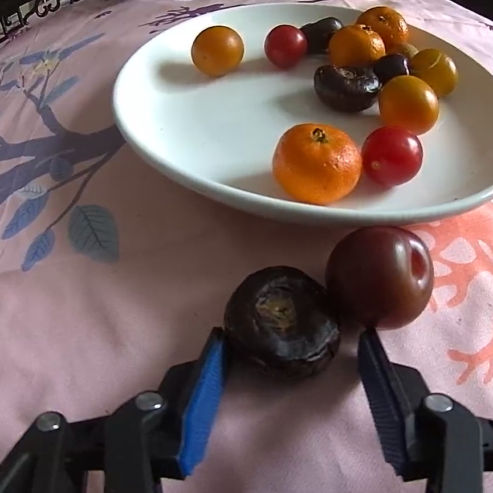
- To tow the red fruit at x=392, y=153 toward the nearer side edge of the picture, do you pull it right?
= yes
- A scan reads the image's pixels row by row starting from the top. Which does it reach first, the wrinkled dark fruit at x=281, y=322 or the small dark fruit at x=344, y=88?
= the small dark fruit
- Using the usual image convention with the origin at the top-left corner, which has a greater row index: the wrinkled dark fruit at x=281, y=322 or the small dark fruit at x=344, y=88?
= the wrinkled dark fruit
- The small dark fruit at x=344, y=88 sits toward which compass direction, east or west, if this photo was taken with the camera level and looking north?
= east
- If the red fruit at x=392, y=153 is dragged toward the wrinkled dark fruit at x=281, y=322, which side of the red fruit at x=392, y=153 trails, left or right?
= right
